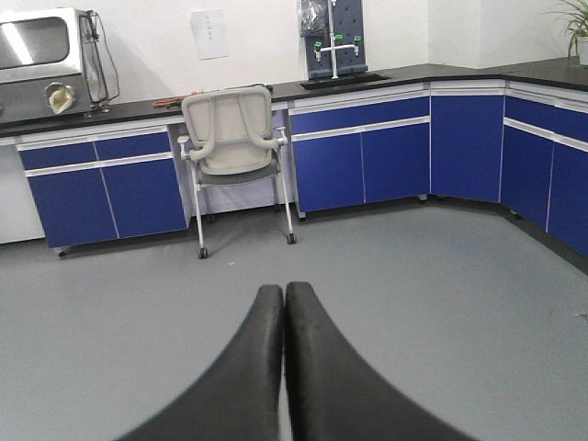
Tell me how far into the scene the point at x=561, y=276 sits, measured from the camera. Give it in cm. 186.5
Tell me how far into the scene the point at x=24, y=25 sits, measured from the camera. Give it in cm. 245.3
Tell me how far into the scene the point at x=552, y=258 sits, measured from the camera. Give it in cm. 199.7
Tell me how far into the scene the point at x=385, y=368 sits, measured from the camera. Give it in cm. 148.2
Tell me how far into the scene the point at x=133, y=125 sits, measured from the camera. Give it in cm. 238.7
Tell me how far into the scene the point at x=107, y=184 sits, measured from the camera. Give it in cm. 247.0
